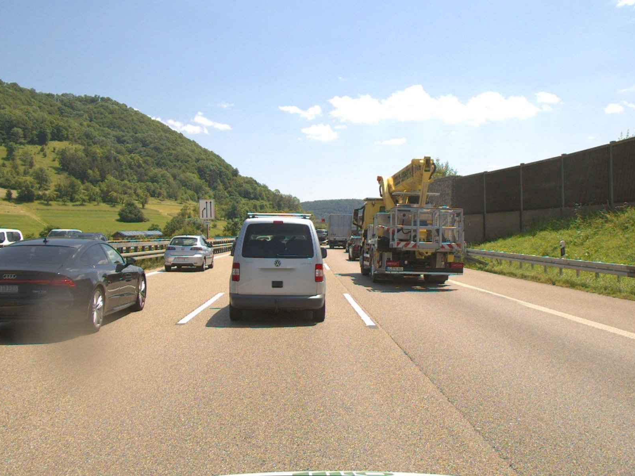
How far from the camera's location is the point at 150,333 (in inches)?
392

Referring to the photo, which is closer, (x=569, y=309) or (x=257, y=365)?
(x=257, y=365)

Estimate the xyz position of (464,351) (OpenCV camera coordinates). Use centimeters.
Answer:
(198, 145, 865)

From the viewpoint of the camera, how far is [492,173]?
147 feet

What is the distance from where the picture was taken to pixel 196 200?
52599 mm

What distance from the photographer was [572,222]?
3254 centimetres

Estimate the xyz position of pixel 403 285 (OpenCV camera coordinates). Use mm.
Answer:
(2678, 1400, 20091)

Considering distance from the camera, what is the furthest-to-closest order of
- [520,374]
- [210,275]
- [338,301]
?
[210,275], [338,301], [520,374]

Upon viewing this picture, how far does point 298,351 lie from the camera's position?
858 centimetres

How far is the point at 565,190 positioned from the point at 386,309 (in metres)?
26.1

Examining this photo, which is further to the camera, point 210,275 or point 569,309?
point 210,275

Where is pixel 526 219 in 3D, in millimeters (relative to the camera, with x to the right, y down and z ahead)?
(13196, -1129, 40584)

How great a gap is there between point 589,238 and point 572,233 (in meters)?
1.83

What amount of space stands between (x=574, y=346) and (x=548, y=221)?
28.5 metres

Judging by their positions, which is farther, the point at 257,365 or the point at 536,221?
the point at 536,221

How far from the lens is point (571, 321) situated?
11783mm

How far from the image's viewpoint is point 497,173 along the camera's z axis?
4419 cm

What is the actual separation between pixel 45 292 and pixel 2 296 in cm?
57

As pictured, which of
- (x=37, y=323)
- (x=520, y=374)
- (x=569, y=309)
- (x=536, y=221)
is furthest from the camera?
(x=536, y=221)

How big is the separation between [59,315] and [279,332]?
10.9 feet

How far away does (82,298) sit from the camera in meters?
9.10

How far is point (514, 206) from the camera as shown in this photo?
42.1 meters

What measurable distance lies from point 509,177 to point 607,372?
121 ft
